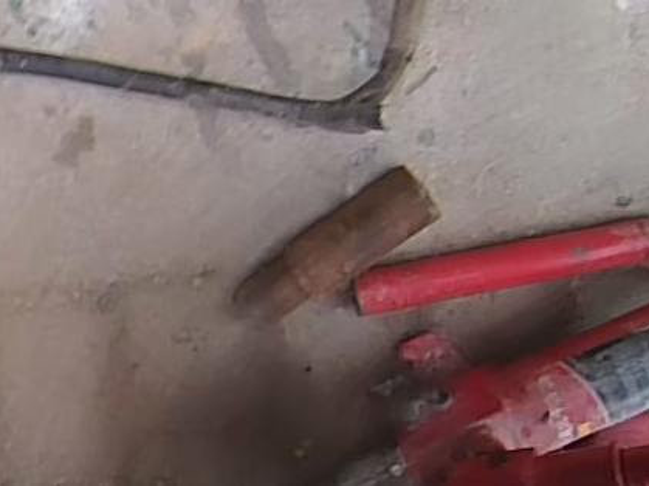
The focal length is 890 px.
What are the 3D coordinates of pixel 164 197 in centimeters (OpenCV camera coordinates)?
(-10.2, -2.9, 57.5)

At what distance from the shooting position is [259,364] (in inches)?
23.68

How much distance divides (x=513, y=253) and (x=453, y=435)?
0.451 feet

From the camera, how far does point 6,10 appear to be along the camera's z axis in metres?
0.529

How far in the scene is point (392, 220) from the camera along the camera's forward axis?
550 mm

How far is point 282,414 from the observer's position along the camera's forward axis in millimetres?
607

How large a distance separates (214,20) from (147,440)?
0.277m

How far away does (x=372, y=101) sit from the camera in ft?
1.704

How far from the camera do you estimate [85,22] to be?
1.756 feet

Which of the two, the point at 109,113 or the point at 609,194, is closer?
the point at 109,113

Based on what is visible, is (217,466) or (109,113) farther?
(217,466)

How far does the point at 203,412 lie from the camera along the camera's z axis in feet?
1.974

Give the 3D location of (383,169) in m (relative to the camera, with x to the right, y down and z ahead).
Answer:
(0.038, -0.048, 0.583)

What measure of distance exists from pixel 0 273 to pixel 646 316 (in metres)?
0.417

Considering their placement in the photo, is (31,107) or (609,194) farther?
(609,194)

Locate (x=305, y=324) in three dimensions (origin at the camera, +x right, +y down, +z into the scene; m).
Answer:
(-0.012, 0.055, 0.601)

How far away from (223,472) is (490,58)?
1.069 feet

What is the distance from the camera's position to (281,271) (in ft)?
1.848

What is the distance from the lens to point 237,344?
597 millimetres

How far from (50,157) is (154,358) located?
147mm

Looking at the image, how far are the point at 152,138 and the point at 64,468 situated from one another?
0.750 feet
